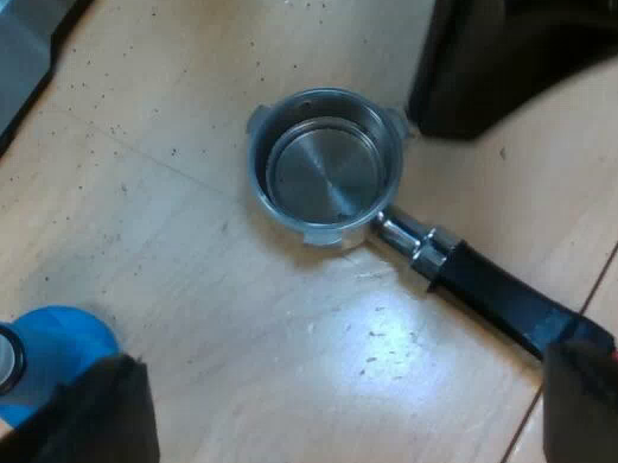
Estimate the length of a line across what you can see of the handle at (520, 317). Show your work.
True size ≈ 2.1 cm
Endpoints: (509, 337), (537, 291)
Apparent size = √((537 - 509)² + (337 - 291)²) = 54 px
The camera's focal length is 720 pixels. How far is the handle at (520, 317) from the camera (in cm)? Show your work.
Distance from the camera = focal length × true size / apparent size = 720 × 2.1 / 54 = 28.0 cm
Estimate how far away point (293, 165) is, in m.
0.294
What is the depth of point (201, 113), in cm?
31.2
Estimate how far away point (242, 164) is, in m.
0.308
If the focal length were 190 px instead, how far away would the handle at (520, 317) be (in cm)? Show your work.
Distance from the camera = focal length × true size / apparent size = 190 × 2.1 / 54 = 7.4 cm
